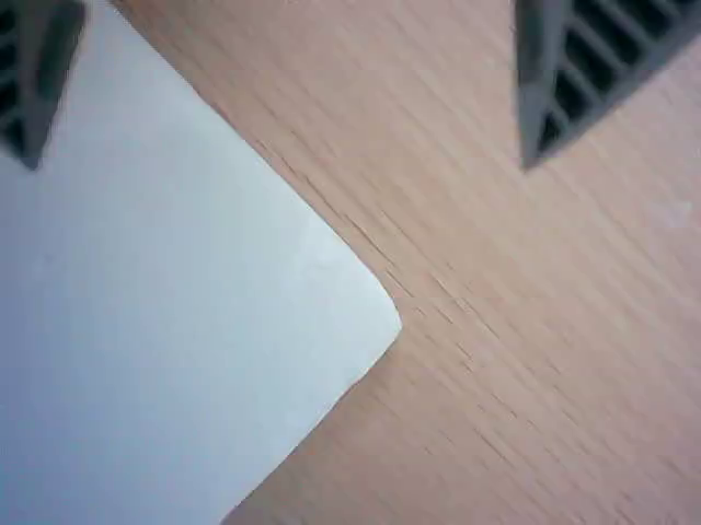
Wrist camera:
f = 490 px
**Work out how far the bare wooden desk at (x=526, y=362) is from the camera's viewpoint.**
approximately 215 millimetres

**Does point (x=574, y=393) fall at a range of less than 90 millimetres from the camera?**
nope

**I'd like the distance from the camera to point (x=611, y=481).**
approximately 214 millimetres

